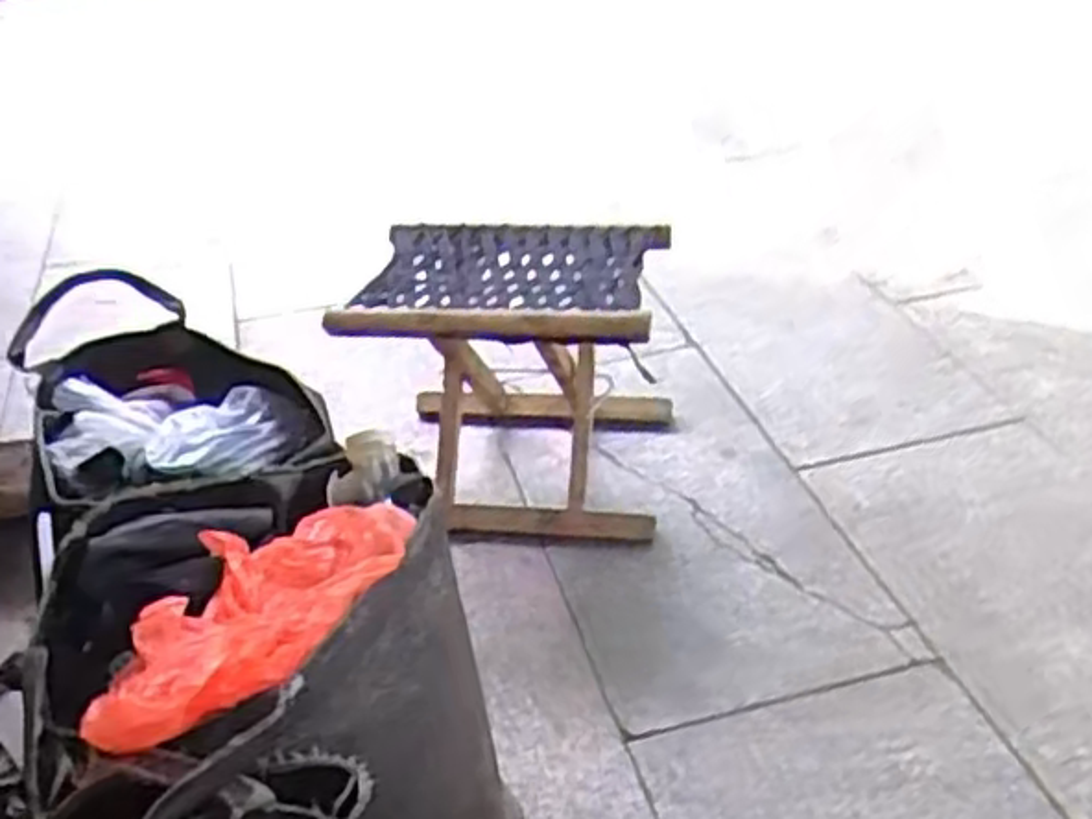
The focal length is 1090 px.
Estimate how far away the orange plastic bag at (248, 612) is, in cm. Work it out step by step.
Endpoints: (342, 505), (103, 753)
Real size ~ 23.0 cm
Size in the image = sqrt((342 - 103)**2 + (753 - 505)**2) = 344 px
Depth = focal length * real size / size in the image = 1090 * 23.0 / 344 = 72.9 cm
